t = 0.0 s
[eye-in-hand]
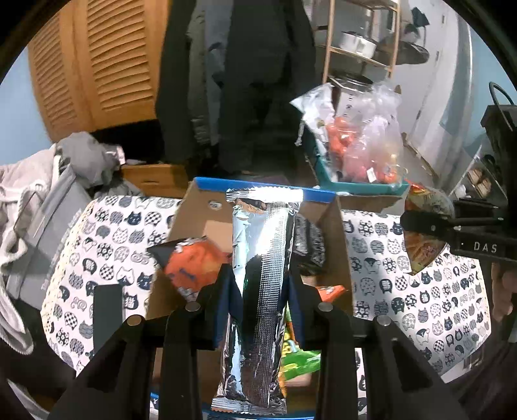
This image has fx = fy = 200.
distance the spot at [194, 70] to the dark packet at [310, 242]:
0.47 m
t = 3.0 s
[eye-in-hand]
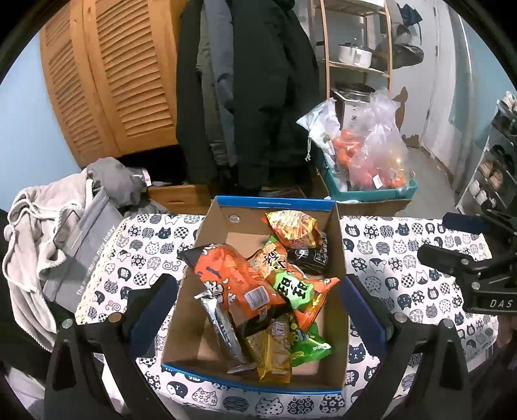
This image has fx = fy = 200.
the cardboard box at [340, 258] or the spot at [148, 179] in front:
the cardboard box at [340, 258]
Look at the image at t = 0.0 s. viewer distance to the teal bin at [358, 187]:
0.52 m
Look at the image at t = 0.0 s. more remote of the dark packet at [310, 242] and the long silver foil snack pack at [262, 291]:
the dark packet
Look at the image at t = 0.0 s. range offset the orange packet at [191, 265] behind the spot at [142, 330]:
0.13 m
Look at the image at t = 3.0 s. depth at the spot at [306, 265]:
0.31 m
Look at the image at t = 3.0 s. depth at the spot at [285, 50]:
0.42 m
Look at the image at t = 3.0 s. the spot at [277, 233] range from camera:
0.31 m
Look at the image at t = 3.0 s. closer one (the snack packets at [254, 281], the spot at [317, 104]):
the snack packets at [254, 281]
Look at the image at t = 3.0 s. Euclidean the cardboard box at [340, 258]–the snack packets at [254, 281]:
0.13 m
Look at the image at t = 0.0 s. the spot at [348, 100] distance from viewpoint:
0.59 m
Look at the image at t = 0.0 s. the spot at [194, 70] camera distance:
0.37 m
